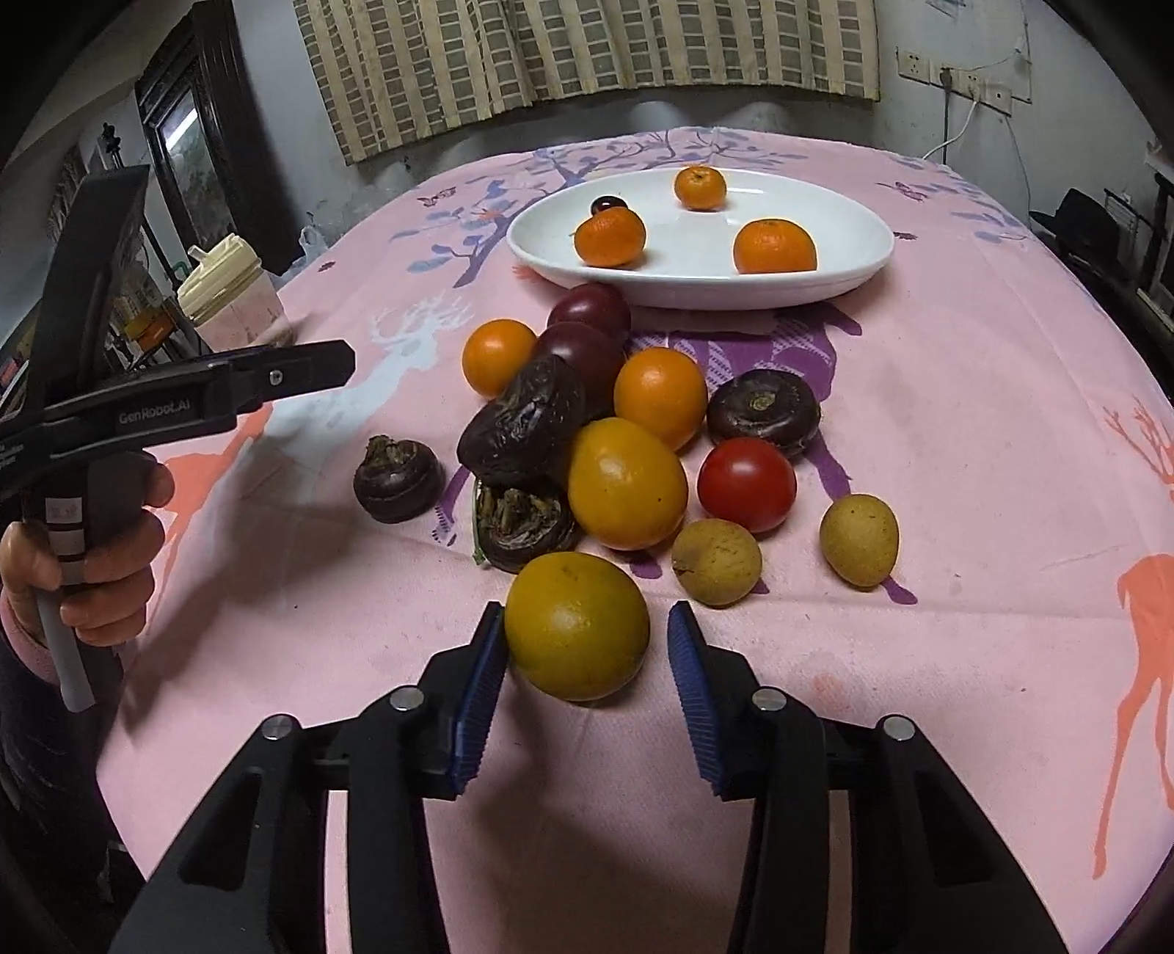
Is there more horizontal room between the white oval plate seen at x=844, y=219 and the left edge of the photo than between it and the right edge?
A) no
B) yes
B) yes
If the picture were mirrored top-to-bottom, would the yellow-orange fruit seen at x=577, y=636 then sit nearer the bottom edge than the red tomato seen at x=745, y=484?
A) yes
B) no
B) no
